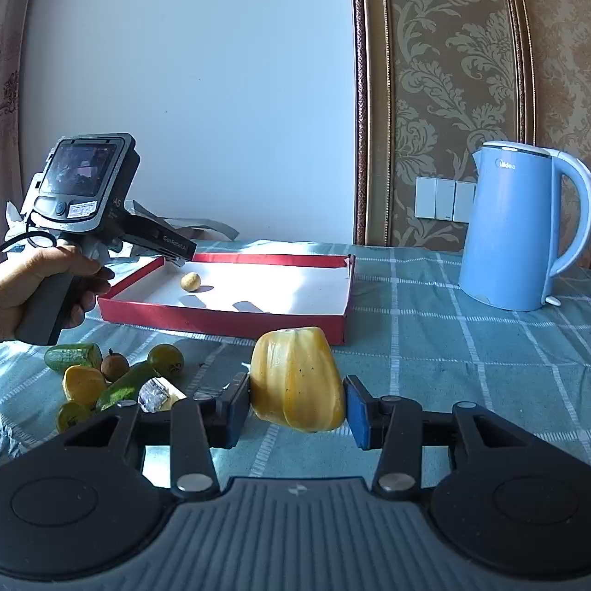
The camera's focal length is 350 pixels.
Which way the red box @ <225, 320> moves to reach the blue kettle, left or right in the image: right.
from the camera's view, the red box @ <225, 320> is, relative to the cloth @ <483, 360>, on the left.
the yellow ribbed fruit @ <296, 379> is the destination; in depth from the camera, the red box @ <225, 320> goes closer
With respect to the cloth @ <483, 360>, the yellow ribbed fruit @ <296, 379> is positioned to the left in the frame.
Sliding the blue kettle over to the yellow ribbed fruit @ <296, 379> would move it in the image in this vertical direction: down.
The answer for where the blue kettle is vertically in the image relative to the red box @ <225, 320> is up.
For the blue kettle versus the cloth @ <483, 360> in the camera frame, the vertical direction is up.
